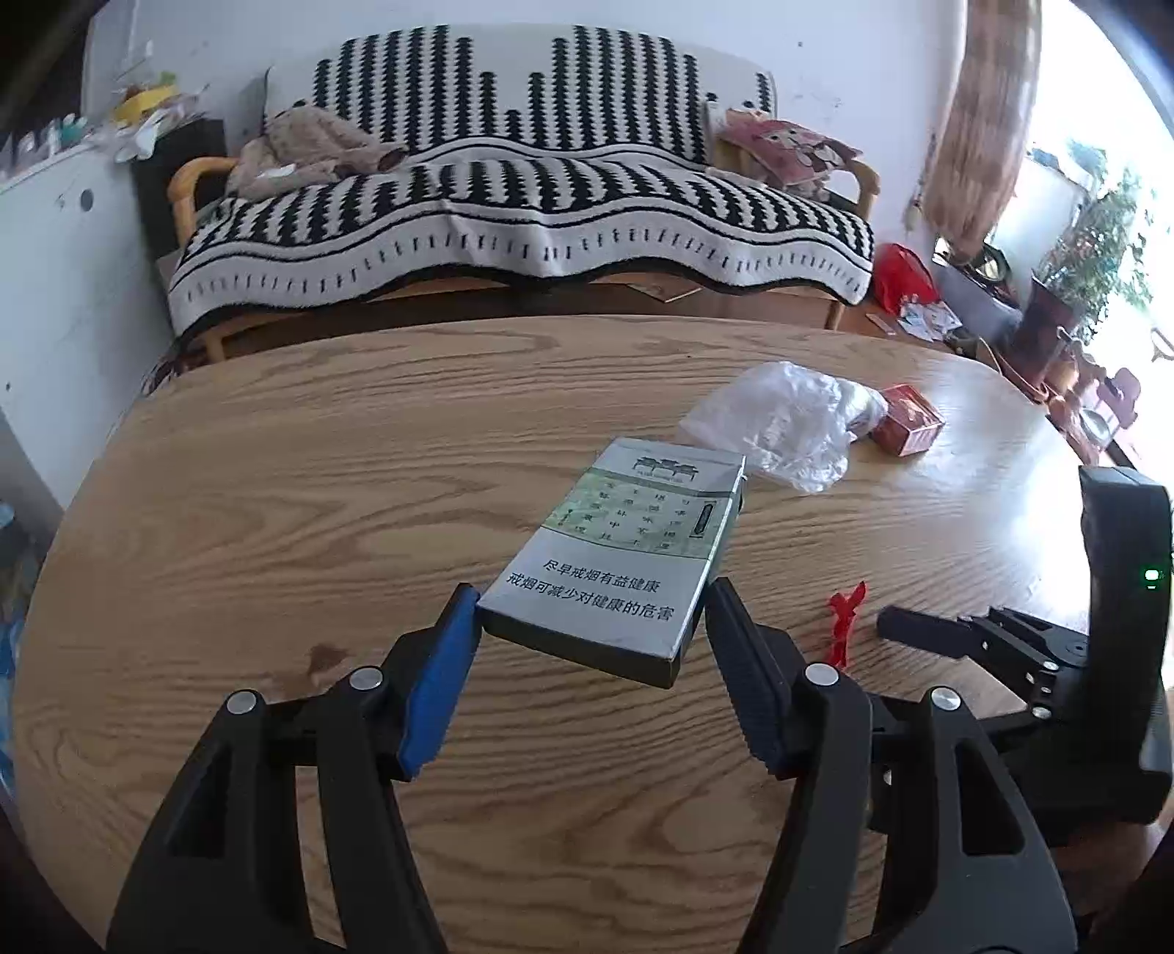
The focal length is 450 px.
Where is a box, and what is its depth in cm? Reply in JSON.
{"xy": [907, 419], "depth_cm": 28.5}
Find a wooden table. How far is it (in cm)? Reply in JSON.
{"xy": [294, 478], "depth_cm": 22.7}
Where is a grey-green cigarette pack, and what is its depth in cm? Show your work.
Location: (624, 551)
Edges: (544, 519), (712, 580)
Size in pixels = sqrt((712 - 544)**2 + (580 - 519)**2) = 179 px
Real size ~ 5.2 cm
Depth = focal length * real size / size in pixels = 450 * 5.2 / 179 = 13.1 cm
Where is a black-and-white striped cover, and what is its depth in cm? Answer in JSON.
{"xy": [514, 191], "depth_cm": 68.1}
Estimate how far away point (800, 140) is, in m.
0.864
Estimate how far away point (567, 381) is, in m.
0.307
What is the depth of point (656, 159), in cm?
105.0
